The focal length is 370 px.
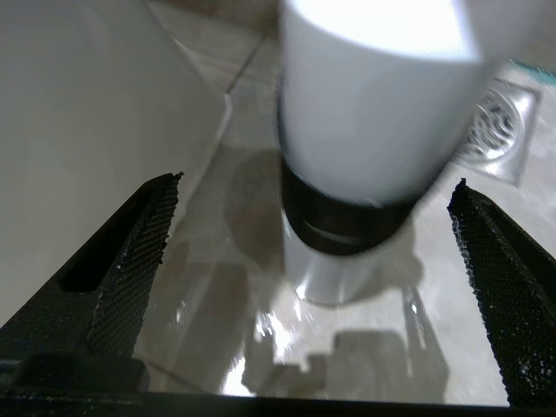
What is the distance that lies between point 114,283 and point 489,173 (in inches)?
11.67

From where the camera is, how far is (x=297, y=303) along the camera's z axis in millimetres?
256

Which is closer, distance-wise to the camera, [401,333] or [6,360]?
[6,360]

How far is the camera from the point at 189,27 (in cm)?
41.9

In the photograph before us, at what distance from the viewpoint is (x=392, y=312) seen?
0.252m

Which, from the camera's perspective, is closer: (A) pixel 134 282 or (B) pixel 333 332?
(A) pixel 134 282

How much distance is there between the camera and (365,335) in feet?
0.811

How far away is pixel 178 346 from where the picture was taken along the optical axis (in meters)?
0.248

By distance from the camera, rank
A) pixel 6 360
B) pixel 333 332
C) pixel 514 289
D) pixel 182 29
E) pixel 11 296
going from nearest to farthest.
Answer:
pixel 6 360 < pixel 514 289 < pixel 11 296 < pixel 333 332 < pixel 182 29

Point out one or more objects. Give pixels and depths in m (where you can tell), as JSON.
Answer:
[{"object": "dark band", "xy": [340, 222]}, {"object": "steel floor drain", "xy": [496, 127], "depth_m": 0.306}]

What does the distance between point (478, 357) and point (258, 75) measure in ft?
1.045

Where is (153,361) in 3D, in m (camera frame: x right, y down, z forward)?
(-0.083, 0.102, 0.246)

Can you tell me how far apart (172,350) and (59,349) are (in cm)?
20.0

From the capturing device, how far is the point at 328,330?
0.816ft

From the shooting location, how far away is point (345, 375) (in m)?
0.238

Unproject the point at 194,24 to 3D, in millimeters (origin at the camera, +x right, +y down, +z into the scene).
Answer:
(-96, -211, 421)

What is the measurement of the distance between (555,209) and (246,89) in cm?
29.1

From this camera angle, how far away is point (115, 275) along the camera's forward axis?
79 millimetres
